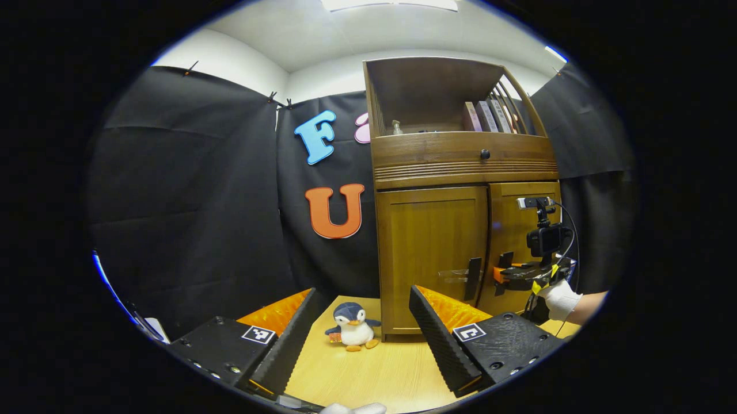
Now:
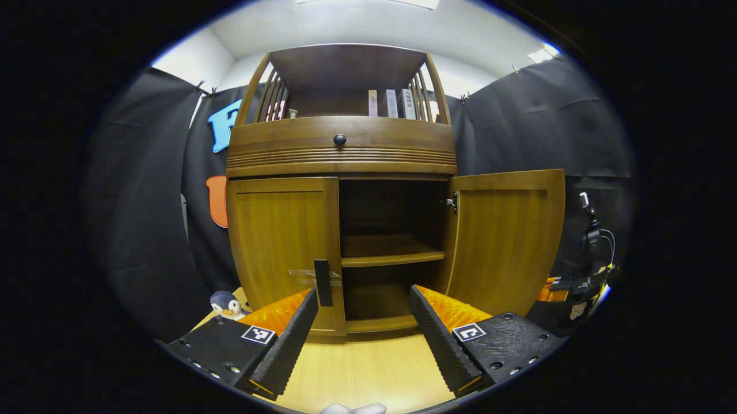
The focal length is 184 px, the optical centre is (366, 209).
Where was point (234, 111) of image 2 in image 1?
[323, 123]
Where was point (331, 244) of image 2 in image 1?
[480, 246]
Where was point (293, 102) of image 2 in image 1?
[389, 113]
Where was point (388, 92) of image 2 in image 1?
[481, 104]
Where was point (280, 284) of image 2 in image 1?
[426, 287]
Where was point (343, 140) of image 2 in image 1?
[487, 154]
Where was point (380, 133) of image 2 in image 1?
[508, 147]
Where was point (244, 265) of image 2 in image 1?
[391, 272]
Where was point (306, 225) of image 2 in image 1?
[461, 231]
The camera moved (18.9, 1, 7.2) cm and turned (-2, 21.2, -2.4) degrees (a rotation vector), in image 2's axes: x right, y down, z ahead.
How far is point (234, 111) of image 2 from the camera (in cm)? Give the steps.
Match in image 1: (323, 123)
Lens distortion: too large to triangulate
Estimated depth ≈ 65.6 cm
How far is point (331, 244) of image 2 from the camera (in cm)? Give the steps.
Match in image 1: (480, 246)
Lens distortion: too large to triangulate
Estimated depth ≈ 37.8 cm
